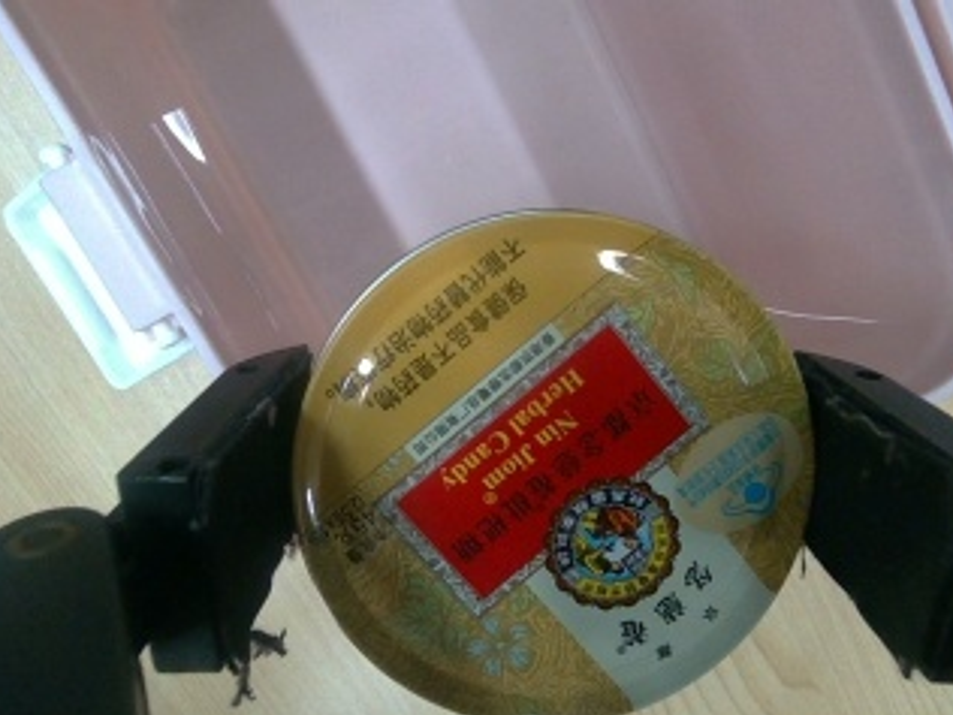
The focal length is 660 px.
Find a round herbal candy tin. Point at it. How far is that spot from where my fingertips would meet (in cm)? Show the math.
Where the fingertips would meet: pixel (529, 412), depth ~ 11.2 cm
Round herbal candy tin: pixel (553, 475), depth ~ 8.3 cm
Forward = object depth - fingertip depth = 8.3 - 11.2 = -2.9 cm
Right of the fingertips ~ 0.1 cm
Down from the fingertips ~ 0.6 cm
Straight-line distance = sqrt(forward**2 + right**2 + down**2) = sqrt((-2.9)**2 + 0.1**2 + 0.6**2) = 3.0 cm
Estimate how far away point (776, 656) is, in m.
0.29
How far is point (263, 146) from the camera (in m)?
0.24
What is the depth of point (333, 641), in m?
0.27
